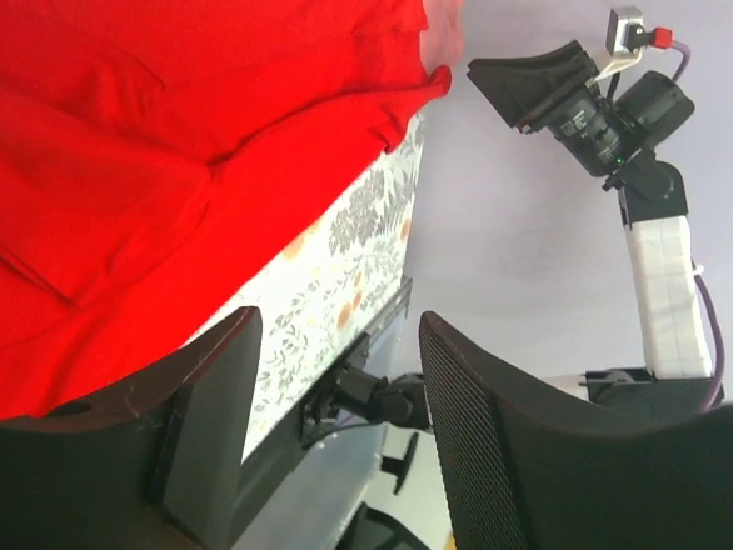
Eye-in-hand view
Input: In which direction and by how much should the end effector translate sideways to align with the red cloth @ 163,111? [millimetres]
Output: left by 106 millimetres
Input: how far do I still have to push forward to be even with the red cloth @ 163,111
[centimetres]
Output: 17.2 centimetres
